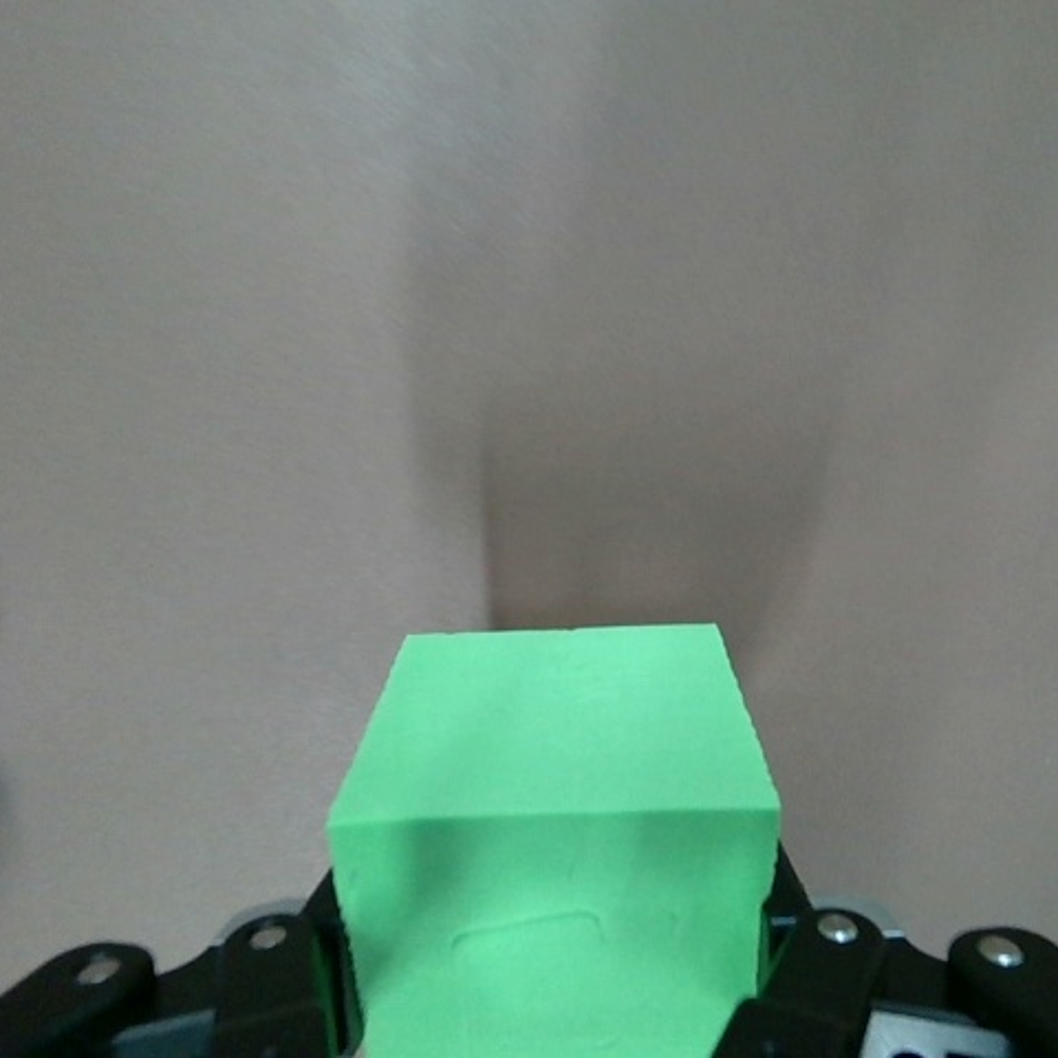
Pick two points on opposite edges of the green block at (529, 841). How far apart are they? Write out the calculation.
Real span ≈ 5.7 cm
Edges: (331, 841), (776, 841)
Span in pixels = 776 - 331 = 445 px
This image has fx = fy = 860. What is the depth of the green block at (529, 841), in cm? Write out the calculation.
Depth = focal length · real span / span in pixels = 860 · 5.7 / 445 = 11.0 cm
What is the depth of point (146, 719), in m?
0.209
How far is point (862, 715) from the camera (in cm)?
22.3
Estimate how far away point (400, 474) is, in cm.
19.9
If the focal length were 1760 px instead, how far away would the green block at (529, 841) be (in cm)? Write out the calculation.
Depth = focal length · real span / span in pixels = 1760 · 5.7 / 445 = 22.5 cm
